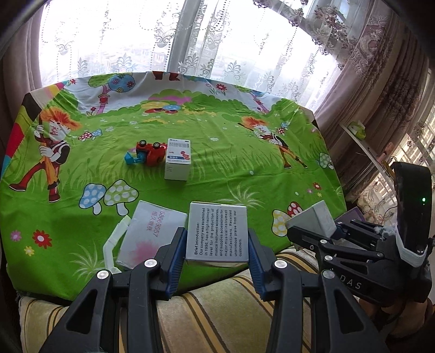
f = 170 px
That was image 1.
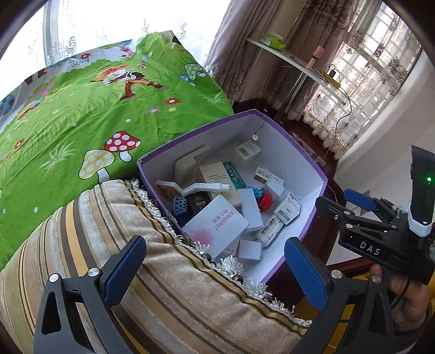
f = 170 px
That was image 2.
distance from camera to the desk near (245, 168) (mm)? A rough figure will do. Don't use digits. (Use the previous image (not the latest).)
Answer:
Three hundred fifty-five millimetres.
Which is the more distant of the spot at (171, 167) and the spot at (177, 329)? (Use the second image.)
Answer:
The spot at (171, 167).
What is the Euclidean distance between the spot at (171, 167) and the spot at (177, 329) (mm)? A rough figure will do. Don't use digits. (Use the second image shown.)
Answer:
Two hundred sixty-nine millimetres.
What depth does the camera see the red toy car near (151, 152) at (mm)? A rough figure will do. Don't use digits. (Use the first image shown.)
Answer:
Two hundred seventy-two millimetres.
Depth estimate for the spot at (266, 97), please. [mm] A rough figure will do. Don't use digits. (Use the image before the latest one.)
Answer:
Six hundred thirty-eight millimetres.
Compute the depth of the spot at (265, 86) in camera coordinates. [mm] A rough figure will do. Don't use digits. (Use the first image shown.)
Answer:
Seven hundred nine millimetres.
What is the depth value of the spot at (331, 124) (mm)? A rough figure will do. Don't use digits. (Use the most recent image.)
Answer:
One thousand two hundred thirty-three millimetres.
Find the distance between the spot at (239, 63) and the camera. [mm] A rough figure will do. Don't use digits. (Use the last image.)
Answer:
Eight hundred eighty millimetres.
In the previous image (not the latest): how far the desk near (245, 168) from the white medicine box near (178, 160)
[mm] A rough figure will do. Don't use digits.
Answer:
One hundred fifty-five millimetres.
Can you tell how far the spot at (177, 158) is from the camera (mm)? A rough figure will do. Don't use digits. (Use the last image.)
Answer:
Two hundred ninety-seven millimetres.
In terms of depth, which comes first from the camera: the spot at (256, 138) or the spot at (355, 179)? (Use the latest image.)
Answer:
The spot at (256, 138).
